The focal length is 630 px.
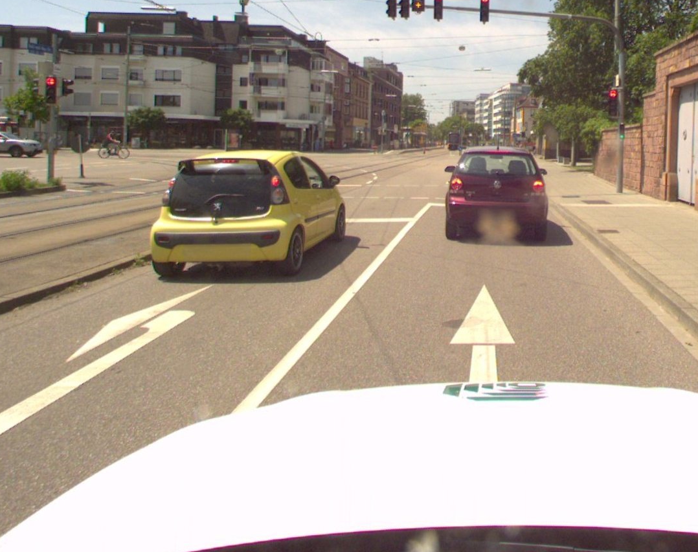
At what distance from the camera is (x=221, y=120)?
7237cm

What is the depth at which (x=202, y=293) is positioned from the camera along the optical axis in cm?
719

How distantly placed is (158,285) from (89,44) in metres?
75.9

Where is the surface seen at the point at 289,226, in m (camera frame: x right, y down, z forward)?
(-0.62, -0.58, 7.46)

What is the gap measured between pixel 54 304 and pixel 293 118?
7217 centimetres

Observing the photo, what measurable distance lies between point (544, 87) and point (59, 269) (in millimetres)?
28356

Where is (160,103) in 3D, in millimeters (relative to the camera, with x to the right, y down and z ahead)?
(-20217, -19068, 73414)

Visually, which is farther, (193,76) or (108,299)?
(193,76)

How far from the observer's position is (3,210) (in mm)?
14225

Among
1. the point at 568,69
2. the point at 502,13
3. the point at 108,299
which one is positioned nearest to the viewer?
the point at 108,299

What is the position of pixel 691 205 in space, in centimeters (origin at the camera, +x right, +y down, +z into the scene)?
(808, -150, 1357)

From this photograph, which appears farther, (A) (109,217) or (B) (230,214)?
(A) (109,217)

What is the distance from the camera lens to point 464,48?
4356 cm

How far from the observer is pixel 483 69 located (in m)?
58.6

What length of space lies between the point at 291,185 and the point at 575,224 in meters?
5.79

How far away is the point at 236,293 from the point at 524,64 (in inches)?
1086

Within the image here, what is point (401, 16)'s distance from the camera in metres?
17.8

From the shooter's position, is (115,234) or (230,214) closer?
(230,214)

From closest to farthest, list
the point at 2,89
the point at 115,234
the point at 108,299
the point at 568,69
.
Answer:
the point at 108,299 < the point at 115,234 < the point at 568,69 < the point at 2,89

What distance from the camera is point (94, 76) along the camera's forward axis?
73.8 metres

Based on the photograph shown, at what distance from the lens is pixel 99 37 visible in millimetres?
72653

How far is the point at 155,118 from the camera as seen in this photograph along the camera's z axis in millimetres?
68520

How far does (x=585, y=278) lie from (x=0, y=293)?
5.87 meters
